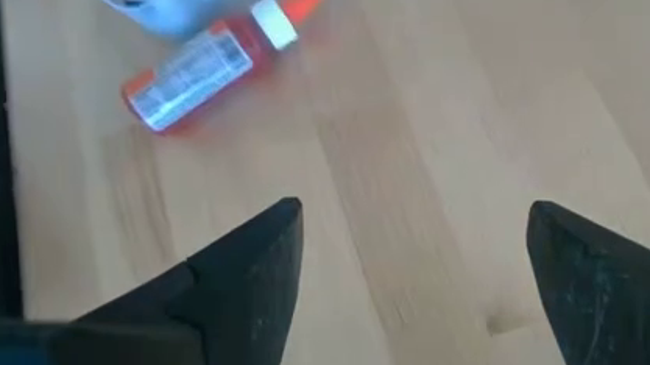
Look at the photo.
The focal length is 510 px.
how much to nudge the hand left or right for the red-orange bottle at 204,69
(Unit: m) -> 0.095 metres left.
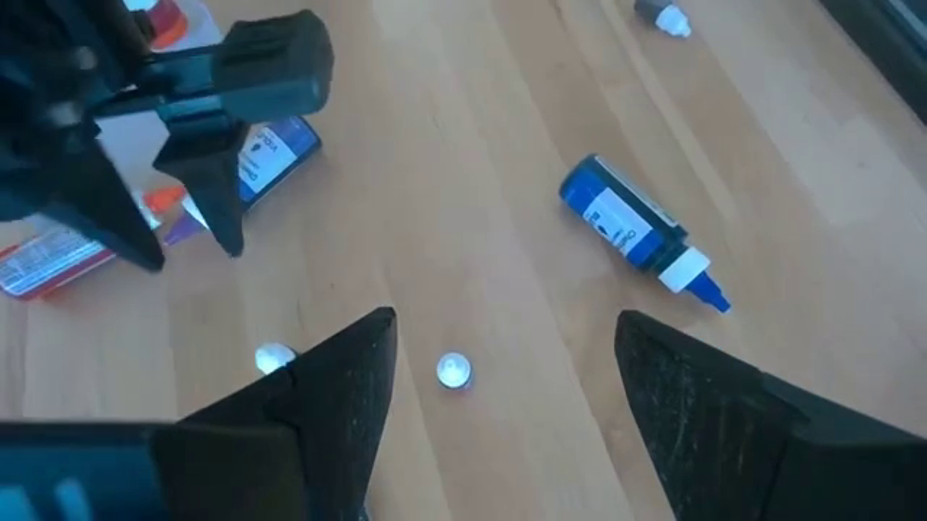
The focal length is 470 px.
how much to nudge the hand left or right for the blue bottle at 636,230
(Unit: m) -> 0.091 metres right.
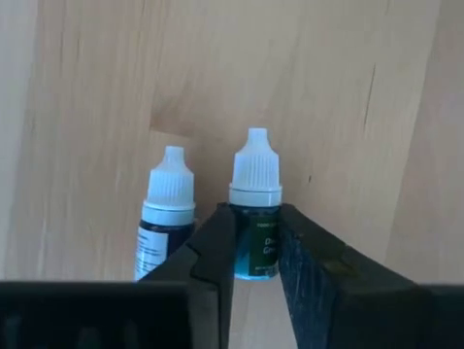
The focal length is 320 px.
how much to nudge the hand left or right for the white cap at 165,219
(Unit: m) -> 0.029 metres left.
